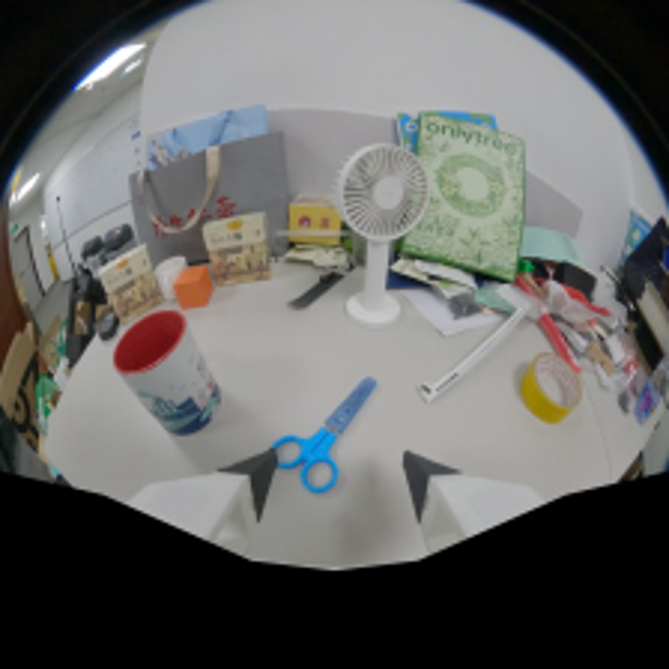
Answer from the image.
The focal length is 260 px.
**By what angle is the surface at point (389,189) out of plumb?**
2 deg.

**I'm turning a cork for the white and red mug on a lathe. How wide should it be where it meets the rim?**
7.7 cm.

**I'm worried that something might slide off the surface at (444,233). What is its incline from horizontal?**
68 deg.

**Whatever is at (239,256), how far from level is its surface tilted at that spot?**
88 deg.

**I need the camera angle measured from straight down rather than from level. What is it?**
48 deg.

